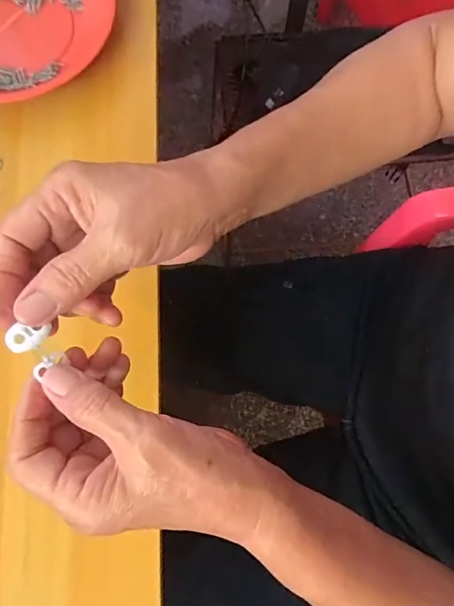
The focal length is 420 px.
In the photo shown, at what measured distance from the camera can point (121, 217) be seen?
0.669 feet

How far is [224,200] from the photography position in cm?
23.2

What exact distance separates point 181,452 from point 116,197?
0.13 meters

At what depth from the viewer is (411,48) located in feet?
0.97

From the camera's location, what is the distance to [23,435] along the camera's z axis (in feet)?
0.66

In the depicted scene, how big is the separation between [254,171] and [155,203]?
0.216ft

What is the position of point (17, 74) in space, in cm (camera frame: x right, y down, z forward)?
(-19.0, -20.6, 38.9)

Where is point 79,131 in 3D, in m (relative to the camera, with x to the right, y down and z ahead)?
(-0.132, -0.151, 0.379)

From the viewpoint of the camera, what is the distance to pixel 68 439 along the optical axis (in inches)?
8.59

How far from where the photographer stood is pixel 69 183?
0.21 metres

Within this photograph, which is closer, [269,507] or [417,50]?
[269,507]

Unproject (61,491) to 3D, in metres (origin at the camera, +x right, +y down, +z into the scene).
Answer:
(-0.077, 0.089, 0.192)

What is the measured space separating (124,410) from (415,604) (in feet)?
0.65

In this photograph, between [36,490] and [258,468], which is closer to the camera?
[36,490]

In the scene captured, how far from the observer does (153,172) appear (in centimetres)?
22.0

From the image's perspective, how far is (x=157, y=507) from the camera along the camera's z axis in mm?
192

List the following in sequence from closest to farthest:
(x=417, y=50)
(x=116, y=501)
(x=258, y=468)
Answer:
(x=116, y=501) < (x=258, y=468) < (x=417, y=50)

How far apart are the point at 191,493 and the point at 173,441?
0.085 ft

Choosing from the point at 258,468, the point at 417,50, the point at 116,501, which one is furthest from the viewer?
the point at 417,50

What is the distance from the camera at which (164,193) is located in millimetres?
212

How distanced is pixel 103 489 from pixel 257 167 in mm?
188

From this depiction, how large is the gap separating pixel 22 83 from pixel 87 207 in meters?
0.26
